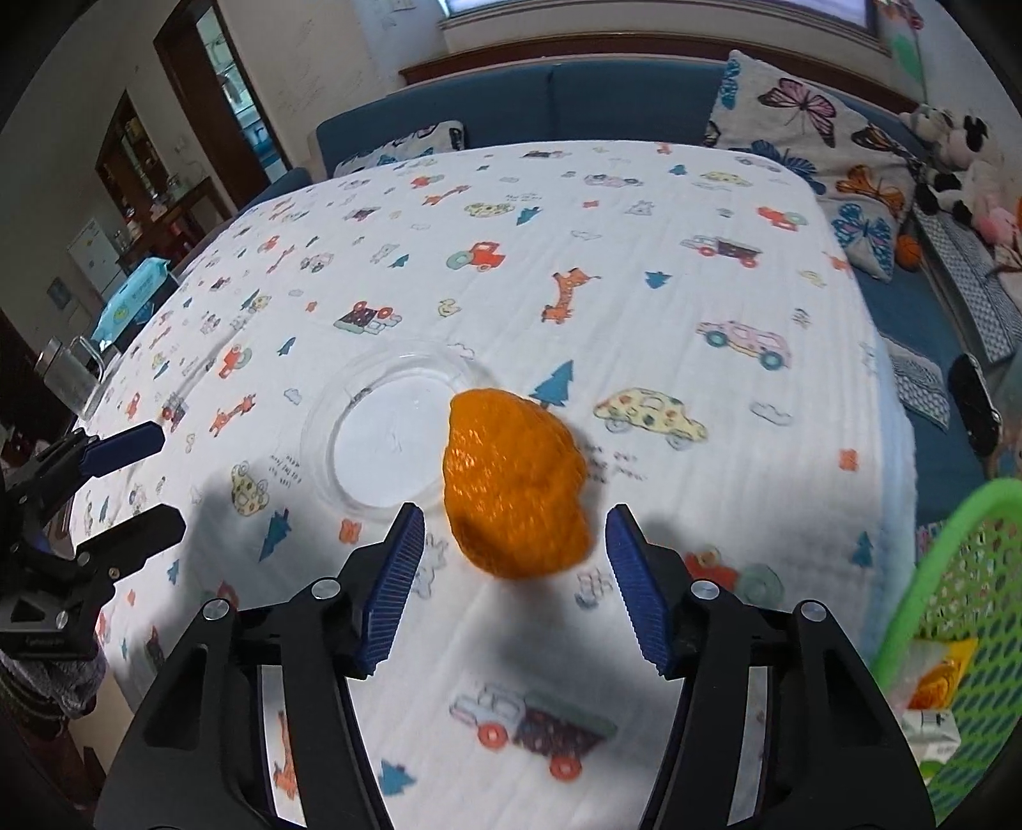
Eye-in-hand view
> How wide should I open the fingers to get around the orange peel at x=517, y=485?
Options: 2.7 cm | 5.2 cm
5.2 cm
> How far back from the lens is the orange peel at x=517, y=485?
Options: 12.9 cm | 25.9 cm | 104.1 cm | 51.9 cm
12.9 cm
